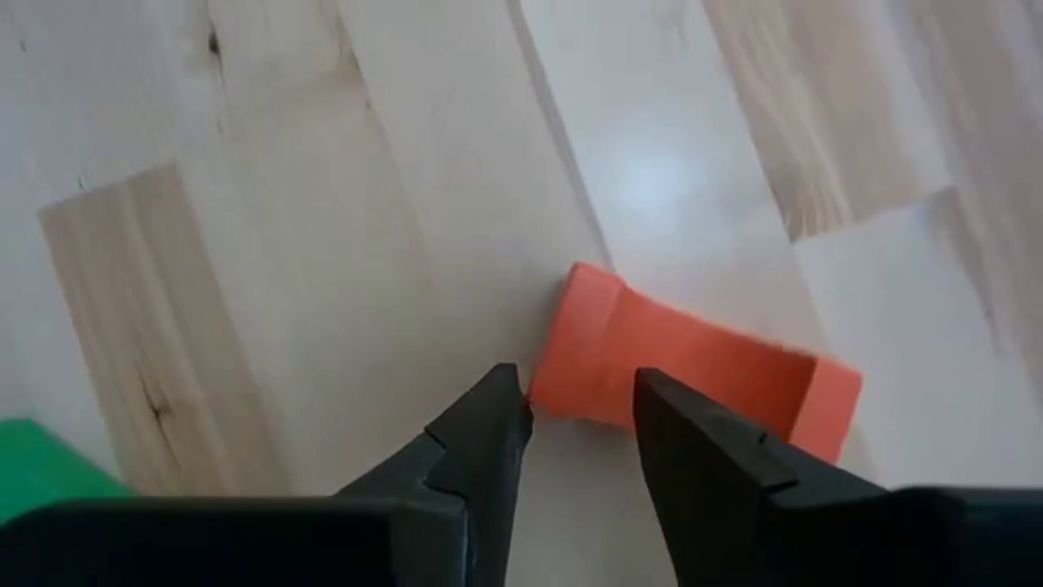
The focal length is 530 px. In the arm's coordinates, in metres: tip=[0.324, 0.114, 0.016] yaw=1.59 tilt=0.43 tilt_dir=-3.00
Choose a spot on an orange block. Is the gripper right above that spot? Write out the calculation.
Orange block: pixel (563, 367)
Going straight down, the gripper lands at: (580, 387)
Error right in the picture ≈ -0.004 m
Error up in the picture ≈ 0.004 m
Picture right, in the arm's axes = (cos(yaw), sin(yaw)) = (cos(1.59), sin(1.59)) = (-0.019, 1.000)
Picture up, in the arm's axes = (-sin(yaw), cos(yaw)) = (-1.000, -0.019)
Move = error right · picture right + error up · picture up = -0.004 · (-0.019, 1.000) + 0.004 · (-1.000, -0.019) = (-0.004, -0.004) m
Target = tip + move = (0.324, 0.114) + (-0.004, -0.004) = (0.320, 0.110) m
Distance to move = √((-0.004)² + (-0.004)²) = 0.006 m
Lined up (within 0.02 m)? 0.006 < 0.02, so yes
